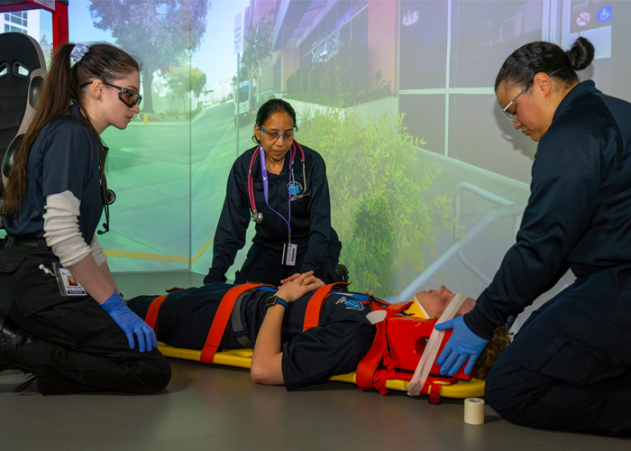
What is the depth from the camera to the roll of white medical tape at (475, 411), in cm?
202.5
